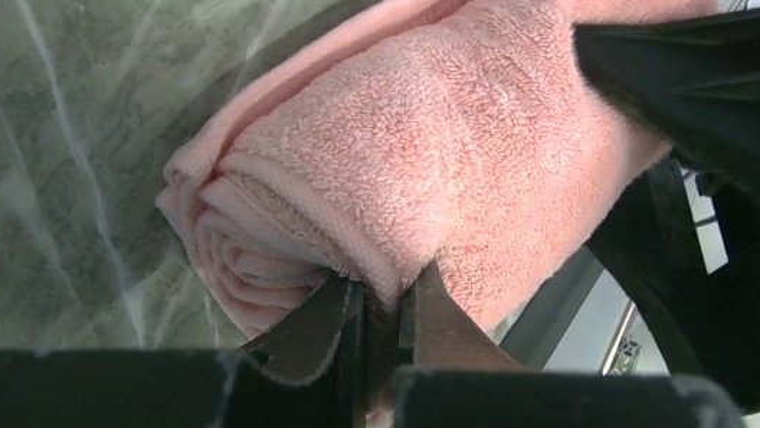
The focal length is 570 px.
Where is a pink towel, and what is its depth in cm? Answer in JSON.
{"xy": [436, 130], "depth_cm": 13.4}
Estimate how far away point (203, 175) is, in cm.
12.8
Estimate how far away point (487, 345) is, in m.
0.083
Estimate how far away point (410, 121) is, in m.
0.131
